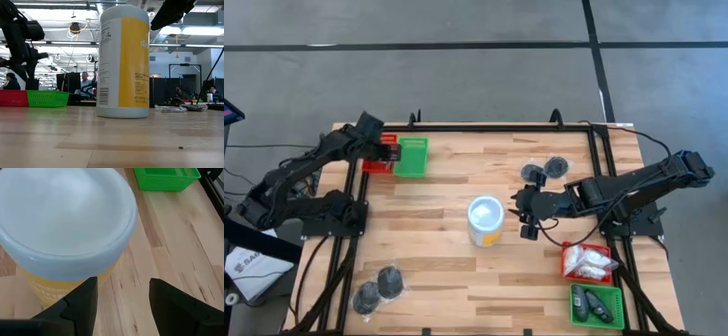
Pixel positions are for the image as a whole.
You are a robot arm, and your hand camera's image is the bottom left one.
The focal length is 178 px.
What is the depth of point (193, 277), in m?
0.36
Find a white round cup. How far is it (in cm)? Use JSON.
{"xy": [61, 219], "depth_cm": 11.8}
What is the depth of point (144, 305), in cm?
31.9
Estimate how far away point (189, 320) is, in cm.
6.3
